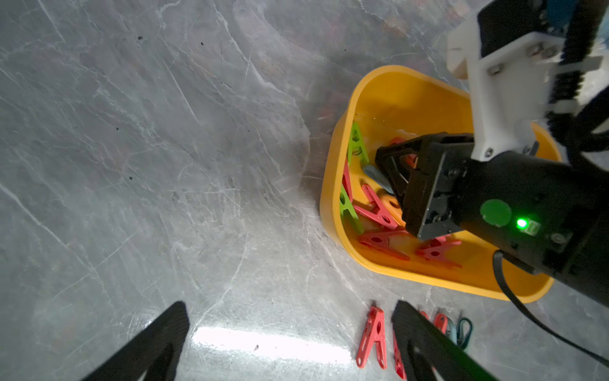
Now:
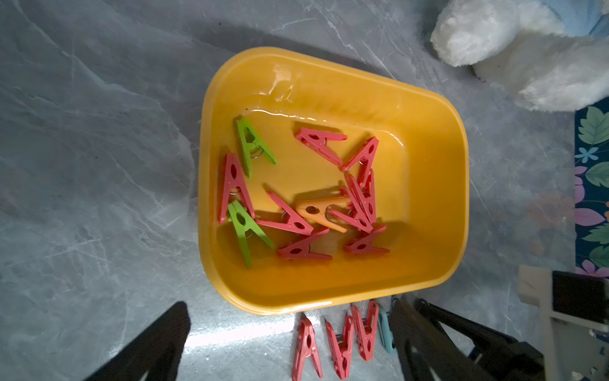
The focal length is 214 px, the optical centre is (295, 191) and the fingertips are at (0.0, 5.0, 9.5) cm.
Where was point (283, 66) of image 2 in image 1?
[405, 83]
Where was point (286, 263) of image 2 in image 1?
[369, 247]
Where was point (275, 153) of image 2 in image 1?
[368, 156]
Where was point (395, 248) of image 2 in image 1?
[468, 266]
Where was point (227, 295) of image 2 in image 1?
[349, 247]
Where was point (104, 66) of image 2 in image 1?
[265, 70]
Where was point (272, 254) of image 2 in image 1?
[356, 236]
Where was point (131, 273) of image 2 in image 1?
[253, 221]
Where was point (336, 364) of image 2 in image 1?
[397, 362]
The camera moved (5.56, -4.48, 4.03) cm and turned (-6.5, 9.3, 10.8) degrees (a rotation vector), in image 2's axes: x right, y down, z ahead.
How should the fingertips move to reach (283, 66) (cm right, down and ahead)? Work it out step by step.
Match in image 1: (405, 83)
Lens distortion: small
With the camera's turn undone = (405, 83) rotated by (6.5, -9.3, -10.8) degrees = (346, 42)
Disparity in x = 346 - 283 = 63 px
Pixels from centre = 346 - 295 = 51 px
Depth = (focal length × move right - pixels from centre × move ahead) / disparity = (214 × 5.56 - 51 × 4.03) / 63 = (1189.84 - 205.53) / 63 = 984.31 / 63 = 15.6 cm
Right of the camera ≈ -0.8 cm
Down from the camera ≈ -8.6 cm
Offset = (right, down, depth) - fingertips = (-0.8, -8.6, 15.6) - (0.0, 5.0, 9.5) = (-0.8, -13.6, 6.1) cm
Would the fingertips close on that exact spot? no
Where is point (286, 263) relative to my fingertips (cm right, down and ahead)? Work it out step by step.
Match in image 1: (369, 247)
Lens distortion: small
With the camera's turn undone = (369, 247) rotated by (6.5, -9.3, -10.8) degrees = (337, 209)
Disparity in y = 209 - 263 = -54 px
Pixels from centre = 209 - 191 = 18 px
Depth = (focal length × move down - pixels from centre × move ahead) / disparity = (214 × (-4.48) - 18 × 4.03) / (-54) = (-958.72 - 72.54) / (-54) = -1031.26 / (-54) = 19.1 cm
Right of the camera ≈ -0.8 cm
Down from the camera ≈ 6.0 cm
Offset = (right, down, depth) - fingertips = (-0.8, 6.0, 19.1) - (0.0, 5.0, 9.5) = (-0.8, 1.0, 9.6) cm
Would the fingertips close on that exact spot? no
